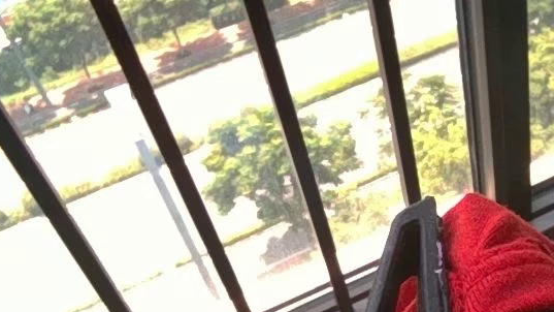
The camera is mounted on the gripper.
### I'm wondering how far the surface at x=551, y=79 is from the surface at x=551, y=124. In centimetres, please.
8.2 centimetres

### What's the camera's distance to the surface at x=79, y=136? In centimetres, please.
73.1 centimetres

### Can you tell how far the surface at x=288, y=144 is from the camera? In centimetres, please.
79.3 centimetres

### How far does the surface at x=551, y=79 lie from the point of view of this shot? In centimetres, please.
93.5 centimetres

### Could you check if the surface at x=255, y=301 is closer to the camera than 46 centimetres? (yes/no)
no

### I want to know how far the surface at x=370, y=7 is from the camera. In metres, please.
0.750 metres

